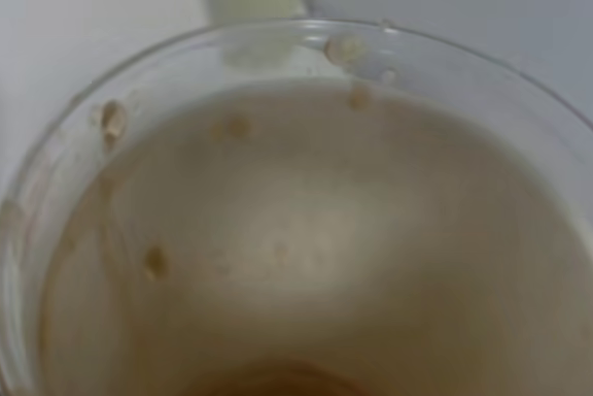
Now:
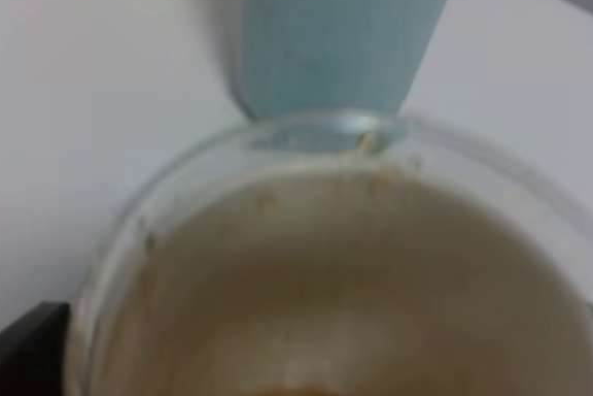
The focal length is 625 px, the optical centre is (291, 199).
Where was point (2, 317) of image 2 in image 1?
out of view
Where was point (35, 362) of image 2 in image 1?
on the gripper
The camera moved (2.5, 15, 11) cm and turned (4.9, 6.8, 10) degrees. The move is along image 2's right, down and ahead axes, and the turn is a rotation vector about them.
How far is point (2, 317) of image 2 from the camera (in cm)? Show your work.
Match in image 1: out of view, so can't triangulate
Depth ≈ 20.0 cm
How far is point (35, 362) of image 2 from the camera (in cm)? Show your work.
Match in image 1: it moves with the camera, so can't triangulate
Depth ≈ 10.1 cm
